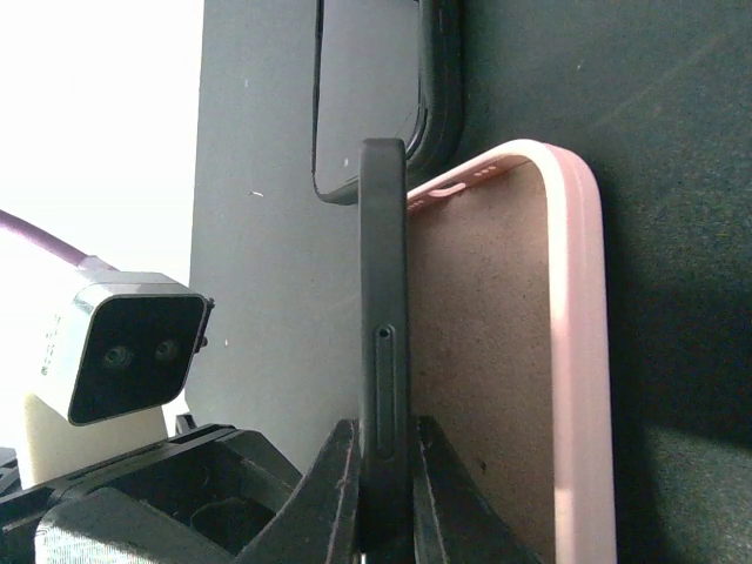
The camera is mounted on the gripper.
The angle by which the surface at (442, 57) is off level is 82 deg.
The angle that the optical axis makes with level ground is 29 deg.
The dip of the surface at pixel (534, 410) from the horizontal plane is 0 deg.
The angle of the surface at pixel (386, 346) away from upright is 25 deg.
